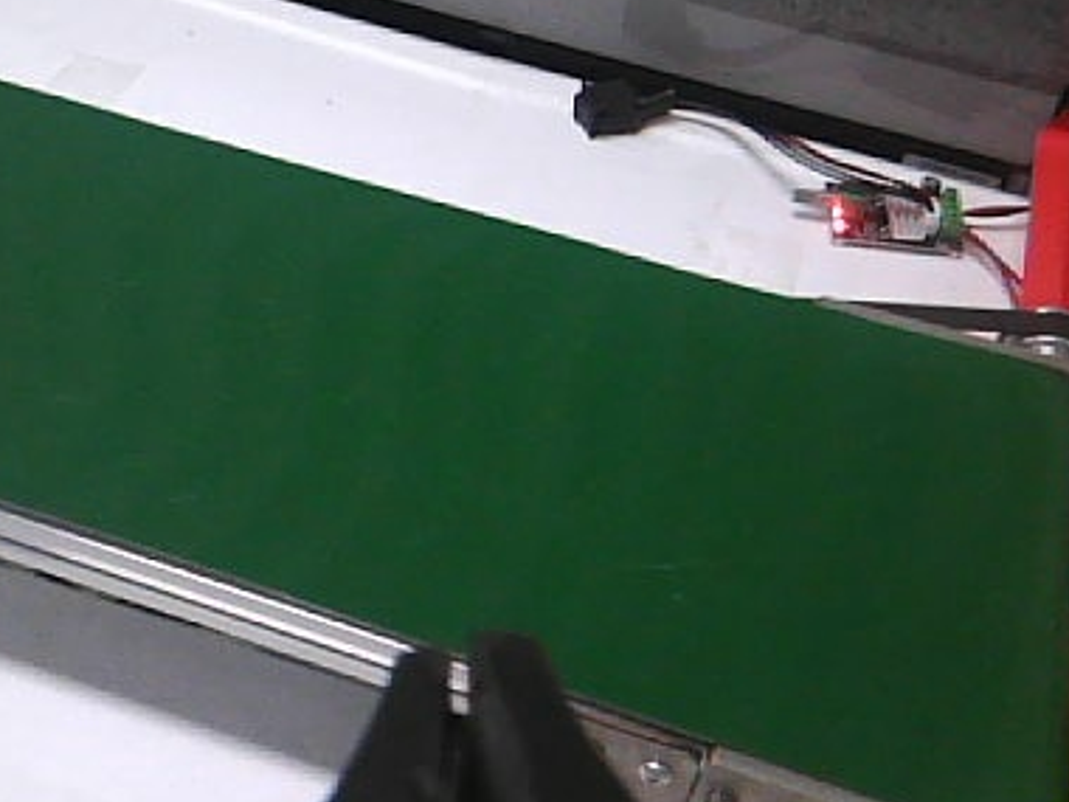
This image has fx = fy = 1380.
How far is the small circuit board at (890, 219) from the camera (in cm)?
50.0
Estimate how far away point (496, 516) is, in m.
0.34
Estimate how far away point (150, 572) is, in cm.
32.5
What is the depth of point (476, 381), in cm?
37.0
